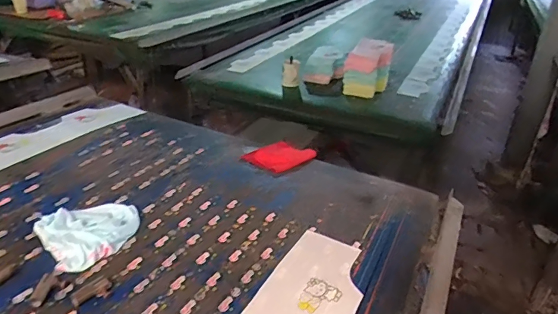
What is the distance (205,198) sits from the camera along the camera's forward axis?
102.1 cm

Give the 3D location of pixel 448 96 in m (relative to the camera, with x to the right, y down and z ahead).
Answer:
(0.812, -0.291, 2.020)

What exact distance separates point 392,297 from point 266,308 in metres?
0.261

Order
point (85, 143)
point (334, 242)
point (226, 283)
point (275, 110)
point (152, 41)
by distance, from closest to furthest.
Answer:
point (226, 283)
point (334, 242)
point (85, 143)
point (275, 110)
point (152, 41)

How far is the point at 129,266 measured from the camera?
79.2cm

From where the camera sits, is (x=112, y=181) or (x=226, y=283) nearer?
(x=226, y=283)

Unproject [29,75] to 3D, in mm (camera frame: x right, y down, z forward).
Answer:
(-1134, -368, 1916)

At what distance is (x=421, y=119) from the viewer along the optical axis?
1.792 meters

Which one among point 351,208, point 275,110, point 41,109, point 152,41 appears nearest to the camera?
point 351,208

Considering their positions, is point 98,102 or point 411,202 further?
point 98,102

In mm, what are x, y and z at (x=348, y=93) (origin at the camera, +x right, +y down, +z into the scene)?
(331, -306, 2020)

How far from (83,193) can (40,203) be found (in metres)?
0.092

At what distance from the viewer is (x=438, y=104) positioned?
1904 mm

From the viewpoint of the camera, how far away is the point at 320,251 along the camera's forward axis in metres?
0.875

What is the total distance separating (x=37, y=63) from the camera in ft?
6.411

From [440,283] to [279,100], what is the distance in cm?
139.5

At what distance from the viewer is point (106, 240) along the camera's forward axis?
816 millimetres

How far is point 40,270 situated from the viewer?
757 mm

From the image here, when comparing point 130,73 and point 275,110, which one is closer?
point 275,110

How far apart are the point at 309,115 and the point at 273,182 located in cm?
105.5

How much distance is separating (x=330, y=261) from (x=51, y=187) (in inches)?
26.89

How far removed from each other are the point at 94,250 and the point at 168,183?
0.303m

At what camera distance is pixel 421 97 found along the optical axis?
2.008 meters
